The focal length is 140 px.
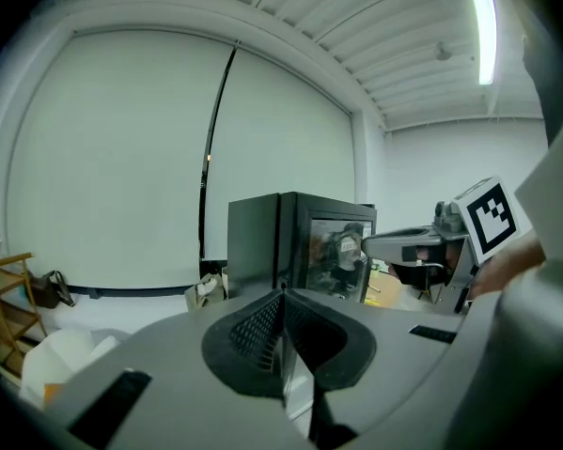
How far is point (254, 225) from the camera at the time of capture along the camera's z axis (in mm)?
327

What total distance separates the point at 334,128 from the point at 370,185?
2.883 feet

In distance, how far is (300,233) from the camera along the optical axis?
229mm

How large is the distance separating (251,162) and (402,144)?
2.734 metres

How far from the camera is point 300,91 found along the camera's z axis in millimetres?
1145

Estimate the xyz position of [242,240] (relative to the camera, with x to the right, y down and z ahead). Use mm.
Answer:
(-107, 45, 387)

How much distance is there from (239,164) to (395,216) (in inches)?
101.35

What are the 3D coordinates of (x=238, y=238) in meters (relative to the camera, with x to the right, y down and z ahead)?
(-0.133, 0.041, 0.424)

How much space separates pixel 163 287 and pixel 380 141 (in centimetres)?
324.5

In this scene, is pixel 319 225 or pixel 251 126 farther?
pixel 251 126

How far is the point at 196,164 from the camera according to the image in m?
0.783

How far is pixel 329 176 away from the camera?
1.463m

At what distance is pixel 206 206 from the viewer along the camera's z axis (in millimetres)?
886

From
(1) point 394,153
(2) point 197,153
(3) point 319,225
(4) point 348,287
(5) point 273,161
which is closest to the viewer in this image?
(3) point 319,225

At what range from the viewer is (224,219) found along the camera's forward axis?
3.169ft

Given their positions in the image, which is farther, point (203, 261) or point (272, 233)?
point (203, 261)

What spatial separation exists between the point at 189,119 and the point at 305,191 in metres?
1.094

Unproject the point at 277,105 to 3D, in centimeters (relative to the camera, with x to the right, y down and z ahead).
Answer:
(-3.2, -106.8, 103.8)

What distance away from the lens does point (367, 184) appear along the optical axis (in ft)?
5.327

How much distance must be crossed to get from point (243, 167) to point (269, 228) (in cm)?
87.1

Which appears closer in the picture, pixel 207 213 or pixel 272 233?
pixel 272 233

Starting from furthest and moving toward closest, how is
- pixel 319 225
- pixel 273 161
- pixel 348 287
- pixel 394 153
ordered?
1. pixel 394 153
2. pixel 273 161
3. pixel 348 287
4. pixel 319 225

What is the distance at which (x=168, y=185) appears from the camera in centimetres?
70.2
